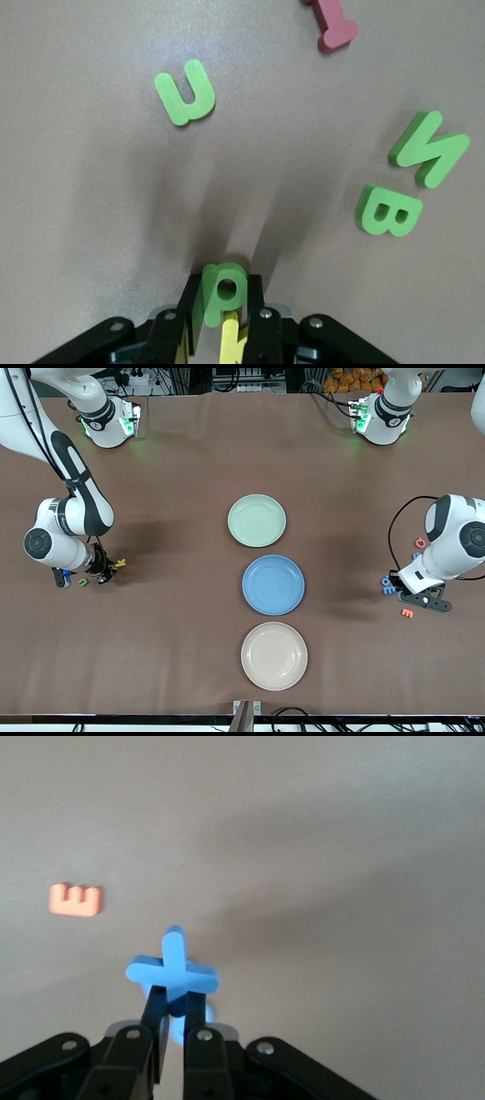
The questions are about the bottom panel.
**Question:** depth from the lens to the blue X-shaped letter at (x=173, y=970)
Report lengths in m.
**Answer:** about 0.15 m

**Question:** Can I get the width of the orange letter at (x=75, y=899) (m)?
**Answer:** about 0.02 m

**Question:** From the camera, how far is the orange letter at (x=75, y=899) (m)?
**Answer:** about 0.25 m

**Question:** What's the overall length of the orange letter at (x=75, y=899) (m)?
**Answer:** about 0.04 m

